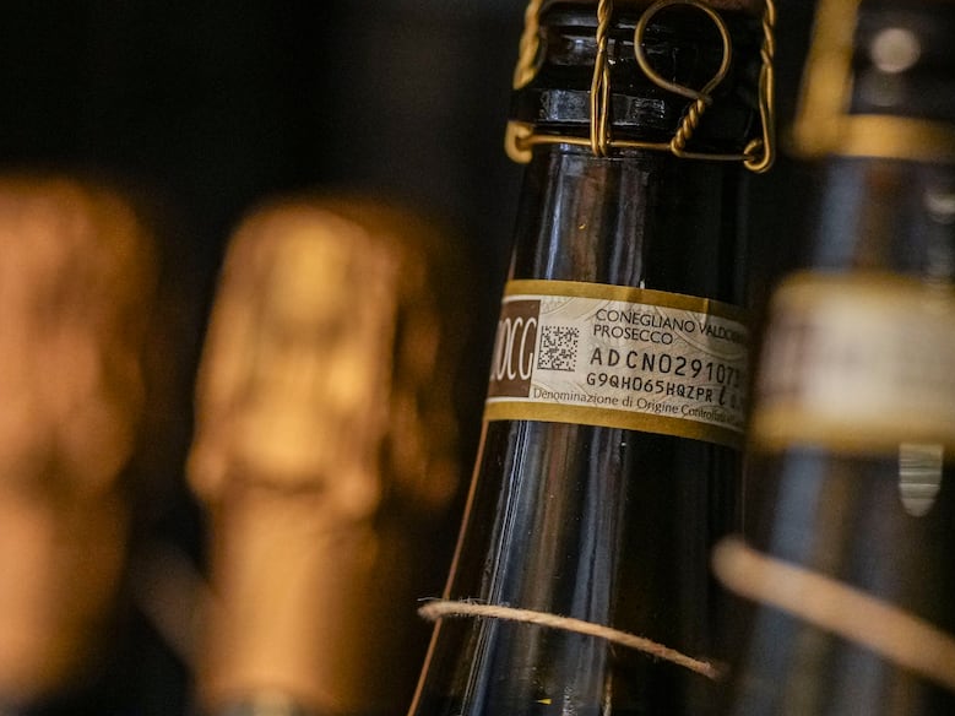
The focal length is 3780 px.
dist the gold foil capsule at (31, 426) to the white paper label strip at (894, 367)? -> ~18.2 centimeters
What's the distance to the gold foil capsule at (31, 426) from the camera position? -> ~58.5 centimeters
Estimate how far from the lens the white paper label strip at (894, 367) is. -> ~45.6 centimeters
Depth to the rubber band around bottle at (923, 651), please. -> ~47.6 centimeters
